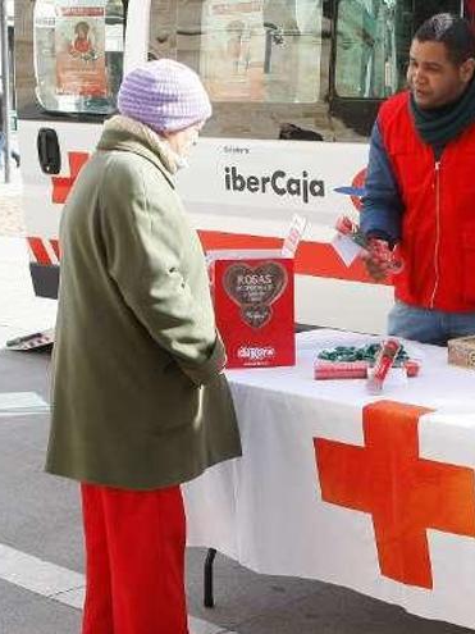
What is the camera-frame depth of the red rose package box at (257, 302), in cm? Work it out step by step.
Opposite edges: (251, 250), (251, 367)
Real size parallel to the image plane ≈ 31.1 cm
Apparent size = 367 - 250 = 117 px
Focal length ≈ 1370 px
Distance = focal length · real size / apparent size = 1370 · 31.1 / 117 = 364.2 cm
